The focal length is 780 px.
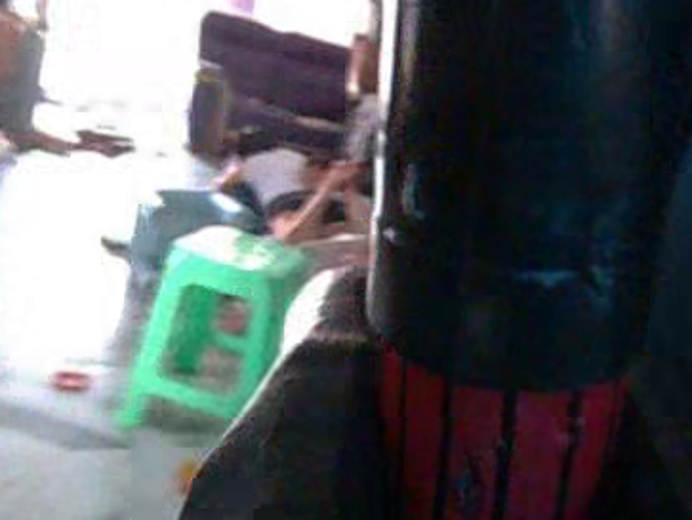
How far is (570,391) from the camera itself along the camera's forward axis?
61 mm

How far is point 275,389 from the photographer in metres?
0.070

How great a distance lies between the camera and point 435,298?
0.200 ft

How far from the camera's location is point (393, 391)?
6.6 cm

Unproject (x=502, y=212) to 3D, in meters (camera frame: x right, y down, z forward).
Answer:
(0.012, -0.004, 0.057)

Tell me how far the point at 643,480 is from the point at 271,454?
0.098 feet

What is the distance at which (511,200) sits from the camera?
0.187 feet

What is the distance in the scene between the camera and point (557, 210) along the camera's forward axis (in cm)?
5.7

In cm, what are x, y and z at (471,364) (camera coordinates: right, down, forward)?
(1.0, 0.8, 6.1)

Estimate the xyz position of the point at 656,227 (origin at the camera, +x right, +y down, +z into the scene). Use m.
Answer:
(0.024, -0.003, 0.058)

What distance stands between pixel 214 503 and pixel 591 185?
0.126 ft

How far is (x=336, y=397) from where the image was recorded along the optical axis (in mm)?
67

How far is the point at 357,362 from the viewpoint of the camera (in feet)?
0.232

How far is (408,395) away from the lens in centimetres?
6.5

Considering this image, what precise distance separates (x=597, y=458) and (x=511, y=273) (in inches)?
0.73

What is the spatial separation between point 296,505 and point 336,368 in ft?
0.048

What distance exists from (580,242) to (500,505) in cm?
2.3
